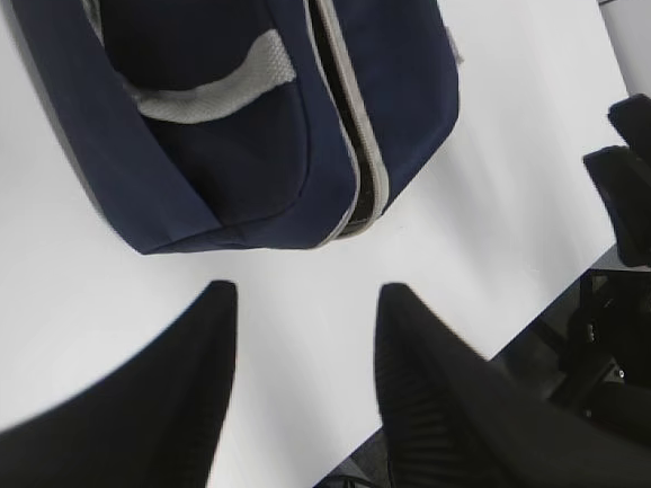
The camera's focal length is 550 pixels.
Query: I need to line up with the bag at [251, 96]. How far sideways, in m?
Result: Left by 0.022 m
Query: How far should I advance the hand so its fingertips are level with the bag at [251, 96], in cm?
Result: 9.9 cm
